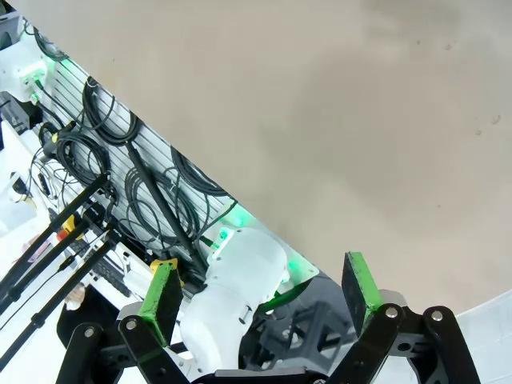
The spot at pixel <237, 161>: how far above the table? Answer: 0.0 in
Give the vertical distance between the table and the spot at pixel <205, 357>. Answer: 5.3 in
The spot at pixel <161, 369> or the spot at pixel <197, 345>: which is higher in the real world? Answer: the spot at pixel <161, 369>
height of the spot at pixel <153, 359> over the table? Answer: 9.7 in
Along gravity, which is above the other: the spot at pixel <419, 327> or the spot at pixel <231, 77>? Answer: the spot at pixel <419, 327>
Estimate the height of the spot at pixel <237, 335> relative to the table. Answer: 2.8 in
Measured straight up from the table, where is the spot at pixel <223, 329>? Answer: 3.2 in
